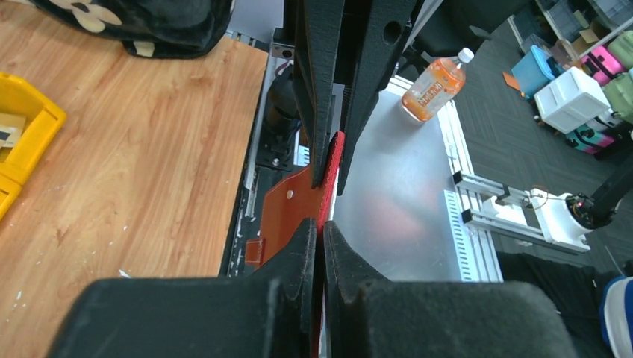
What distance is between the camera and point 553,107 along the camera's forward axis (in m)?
3.182

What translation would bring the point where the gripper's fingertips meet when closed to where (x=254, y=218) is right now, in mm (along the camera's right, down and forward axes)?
(-111, 41, 384)

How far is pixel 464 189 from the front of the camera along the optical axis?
2.669ft

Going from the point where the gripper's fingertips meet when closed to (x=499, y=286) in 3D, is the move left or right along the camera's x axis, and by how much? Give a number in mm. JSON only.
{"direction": "right", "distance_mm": 20}

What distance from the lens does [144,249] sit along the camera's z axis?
438 mm

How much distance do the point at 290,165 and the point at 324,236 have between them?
0.499 meters

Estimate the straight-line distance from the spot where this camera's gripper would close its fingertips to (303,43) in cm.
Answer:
9.3

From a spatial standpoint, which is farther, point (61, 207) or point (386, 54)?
point (61, 207)

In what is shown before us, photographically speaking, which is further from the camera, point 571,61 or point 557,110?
point 571,61

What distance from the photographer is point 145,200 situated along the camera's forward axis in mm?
470

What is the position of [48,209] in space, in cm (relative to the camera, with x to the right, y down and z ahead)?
(-35.5, 3.5, 41.3)

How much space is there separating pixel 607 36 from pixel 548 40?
77.6 cm

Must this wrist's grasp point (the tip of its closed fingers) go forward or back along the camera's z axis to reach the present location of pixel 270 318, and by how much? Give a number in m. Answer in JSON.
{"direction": "back", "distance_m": 0.114}

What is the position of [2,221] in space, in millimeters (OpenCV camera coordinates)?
(-388, 47, 388)

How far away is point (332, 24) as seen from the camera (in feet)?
0.455

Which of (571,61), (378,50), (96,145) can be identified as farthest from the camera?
(571,61)

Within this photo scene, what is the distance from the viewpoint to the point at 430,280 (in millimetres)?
626

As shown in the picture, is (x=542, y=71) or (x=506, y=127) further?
(x=542, y=71)

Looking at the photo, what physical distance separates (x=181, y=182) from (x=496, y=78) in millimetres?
3785

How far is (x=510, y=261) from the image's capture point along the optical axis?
968mm

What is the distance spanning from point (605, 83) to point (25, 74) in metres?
4.425

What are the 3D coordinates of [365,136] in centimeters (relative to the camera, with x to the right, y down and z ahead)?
(10.0, -10.6, 75.0)

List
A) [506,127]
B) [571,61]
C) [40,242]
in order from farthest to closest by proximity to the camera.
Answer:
[571,61] > [506,127] > [40,242]

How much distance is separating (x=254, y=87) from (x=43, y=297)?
48.5 cm

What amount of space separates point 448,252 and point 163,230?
1.810 ft

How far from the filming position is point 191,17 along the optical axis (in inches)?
22.86

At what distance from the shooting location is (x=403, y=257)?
0.625 m
